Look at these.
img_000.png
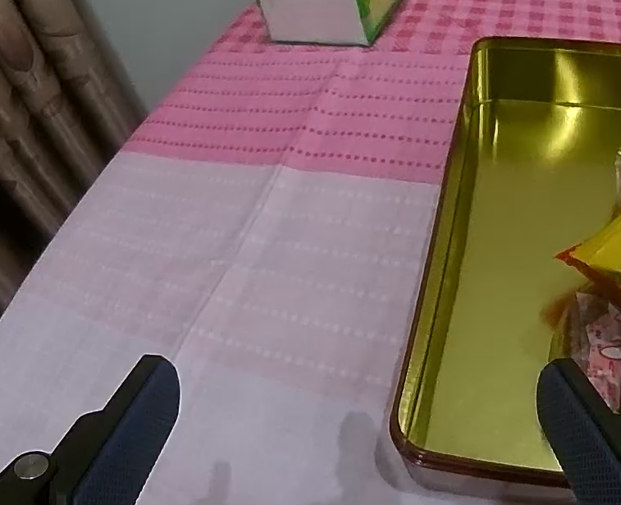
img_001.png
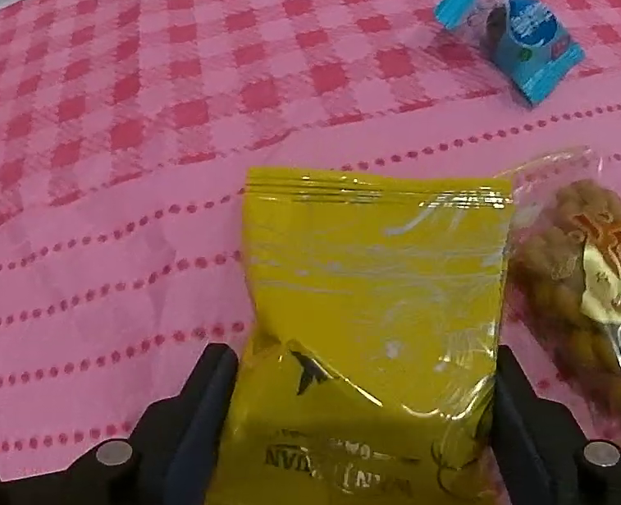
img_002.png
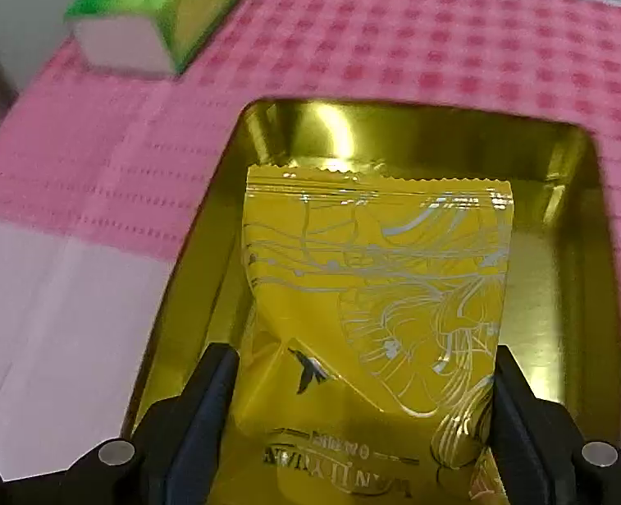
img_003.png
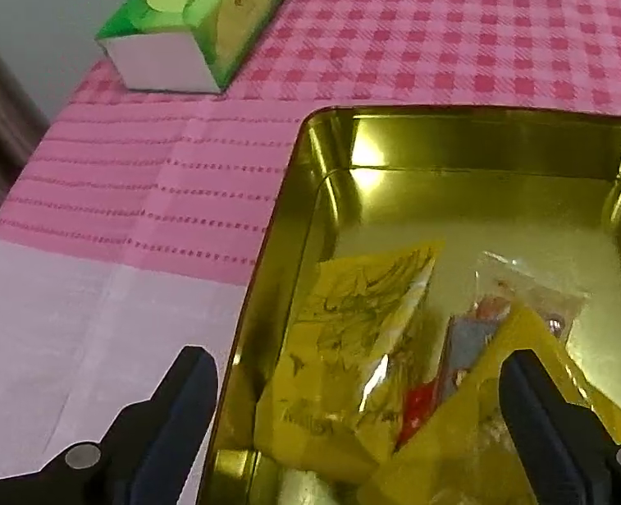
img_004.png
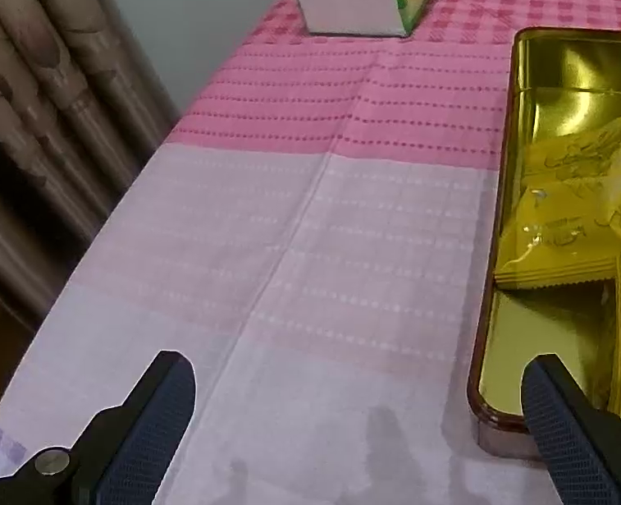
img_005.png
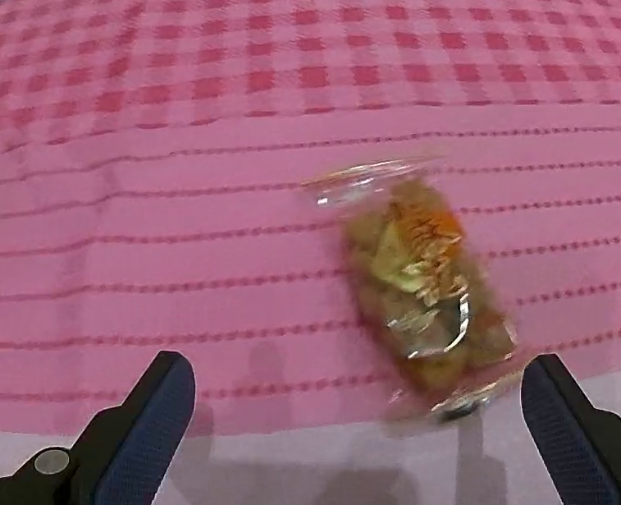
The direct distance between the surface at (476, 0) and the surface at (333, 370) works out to 9.2 inches.
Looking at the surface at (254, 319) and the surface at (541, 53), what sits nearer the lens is the surface at (254, 319).
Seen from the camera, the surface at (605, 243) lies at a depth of 7.3 inches.
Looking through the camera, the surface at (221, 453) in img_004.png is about 8.6 inches away.
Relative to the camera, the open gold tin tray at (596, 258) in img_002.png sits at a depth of 7.7 inches.
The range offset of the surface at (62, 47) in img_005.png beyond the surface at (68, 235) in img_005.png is 2.5 inches.
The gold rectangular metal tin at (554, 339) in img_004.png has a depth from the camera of 8.0 inches.
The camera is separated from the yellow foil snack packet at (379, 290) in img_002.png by 4.1 inches.
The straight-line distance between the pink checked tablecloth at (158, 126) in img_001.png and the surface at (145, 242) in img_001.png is 1.9 inches.
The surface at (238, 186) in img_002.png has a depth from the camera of 9.7 inches.
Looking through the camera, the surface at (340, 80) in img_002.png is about 12.4 inches away.
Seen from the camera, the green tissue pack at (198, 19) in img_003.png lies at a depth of 11.8 inches.
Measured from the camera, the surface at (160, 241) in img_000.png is 11.7 inches away.
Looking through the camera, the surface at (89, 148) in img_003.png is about 13.7 inches away.
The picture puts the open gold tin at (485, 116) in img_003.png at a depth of 8.6 inches.
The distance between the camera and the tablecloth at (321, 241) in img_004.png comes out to 10.9 inches.
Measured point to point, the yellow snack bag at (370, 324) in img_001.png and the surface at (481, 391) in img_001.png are 1.1 inches apart.
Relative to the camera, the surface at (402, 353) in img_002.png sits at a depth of 3.9 inches.
